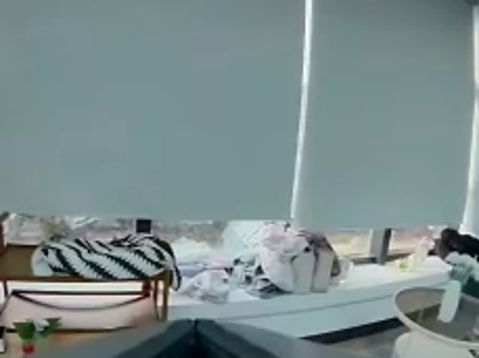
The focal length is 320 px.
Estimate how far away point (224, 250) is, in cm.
192.0
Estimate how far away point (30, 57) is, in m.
1.358
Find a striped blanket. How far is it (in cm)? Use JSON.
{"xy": [137, 256], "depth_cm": 108.0}
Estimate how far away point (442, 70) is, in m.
1.986
